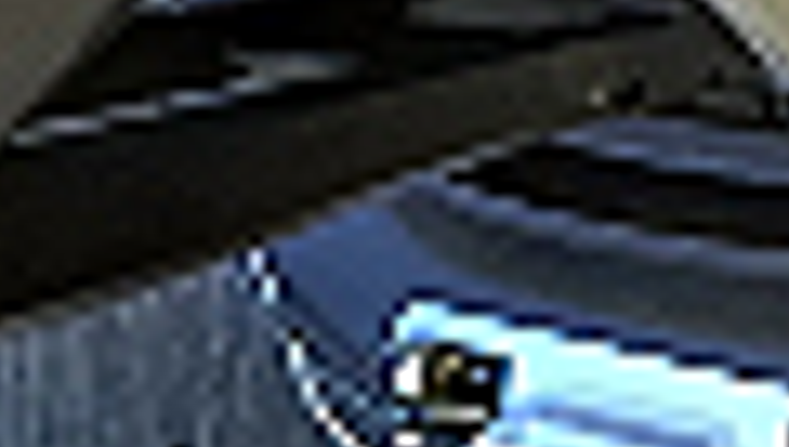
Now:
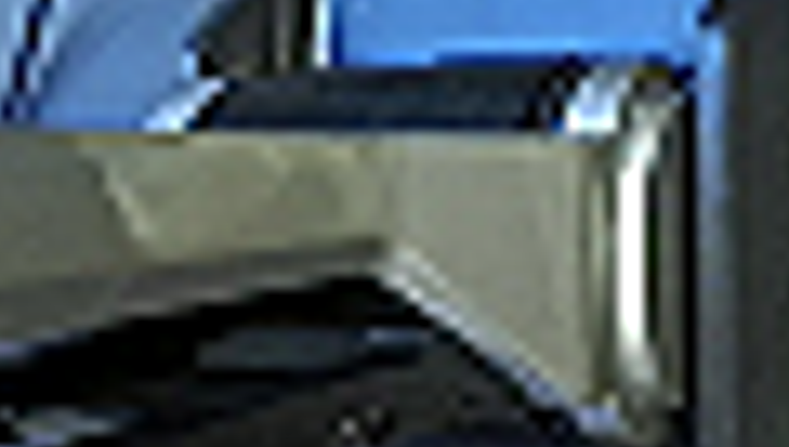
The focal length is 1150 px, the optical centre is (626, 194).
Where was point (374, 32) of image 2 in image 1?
out of view
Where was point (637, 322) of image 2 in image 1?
out of view
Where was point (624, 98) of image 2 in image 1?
out of view
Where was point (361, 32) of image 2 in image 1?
out of view
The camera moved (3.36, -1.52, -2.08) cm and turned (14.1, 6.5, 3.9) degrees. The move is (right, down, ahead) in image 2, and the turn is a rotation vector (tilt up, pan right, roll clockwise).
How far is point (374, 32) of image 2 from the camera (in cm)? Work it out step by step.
Match in image 1: out of view, so can't triangulate
Depth ≈ 50.0 cm
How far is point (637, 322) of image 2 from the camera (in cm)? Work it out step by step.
Match in image 1: out of view, so can't triangulate
Depth ≈ 35.2 cm
